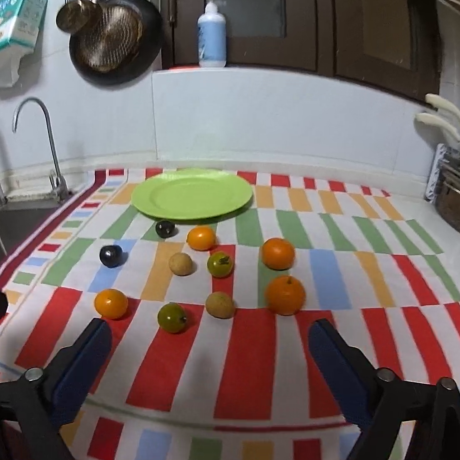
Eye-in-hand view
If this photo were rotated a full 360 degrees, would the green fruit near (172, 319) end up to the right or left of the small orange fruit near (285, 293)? left
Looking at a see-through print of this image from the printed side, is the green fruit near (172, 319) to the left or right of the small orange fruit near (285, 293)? left
